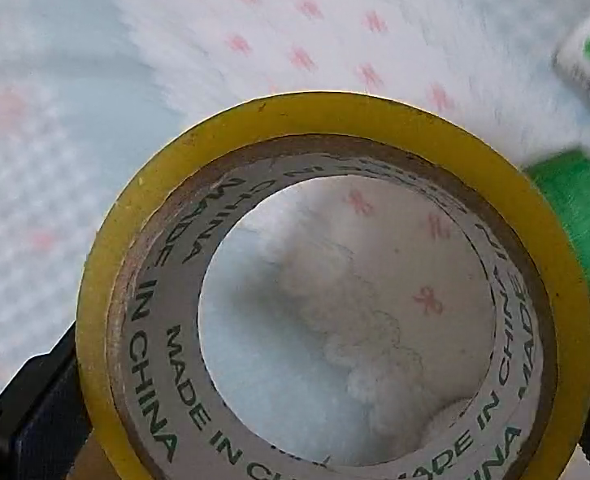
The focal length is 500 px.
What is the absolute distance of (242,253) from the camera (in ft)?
0.82

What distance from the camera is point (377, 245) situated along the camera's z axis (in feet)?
0.79

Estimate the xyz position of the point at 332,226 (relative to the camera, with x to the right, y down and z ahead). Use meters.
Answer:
(0.018, -0.007, 0.245)

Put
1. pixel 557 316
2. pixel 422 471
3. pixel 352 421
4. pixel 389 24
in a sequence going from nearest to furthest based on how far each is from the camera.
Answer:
1. pixel 557 316
2. pixel 422 471
3. pixel 352 421
4. pixel 389 24

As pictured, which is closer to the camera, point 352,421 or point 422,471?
point 422,471

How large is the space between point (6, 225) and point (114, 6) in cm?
16.1

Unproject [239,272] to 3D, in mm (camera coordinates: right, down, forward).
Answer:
(-28, 16, 249)

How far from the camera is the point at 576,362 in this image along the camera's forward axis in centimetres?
7.5

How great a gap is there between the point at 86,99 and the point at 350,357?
0.716ft

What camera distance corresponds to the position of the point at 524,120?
234 mm

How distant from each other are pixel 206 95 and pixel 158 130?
3.3 centimetres

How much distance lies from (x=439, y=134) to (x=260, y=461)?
8.6cm

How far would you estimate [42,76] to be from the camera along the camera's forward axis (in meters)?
0.30

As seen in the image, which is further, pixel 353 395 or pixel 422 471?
pixel 353 395

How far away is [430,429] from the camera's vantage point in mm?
218

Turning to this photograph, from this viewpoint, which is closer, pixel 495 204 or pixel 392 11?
pixel 495 204

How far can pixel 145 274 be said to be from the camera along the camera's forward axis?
0.309 ft

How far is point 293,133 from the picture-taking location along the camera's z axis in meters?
0.08

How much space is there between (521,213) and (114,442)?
0.09m

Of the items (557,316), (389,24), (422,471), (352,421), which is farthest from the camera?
(389,24)

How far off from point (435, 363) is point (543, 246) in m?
0.16

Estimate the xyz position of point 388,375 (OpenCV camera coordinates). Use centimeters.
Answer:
(4.3, 6.4, 22.7)

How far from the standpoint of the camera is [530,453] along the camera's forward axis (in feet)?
0.26
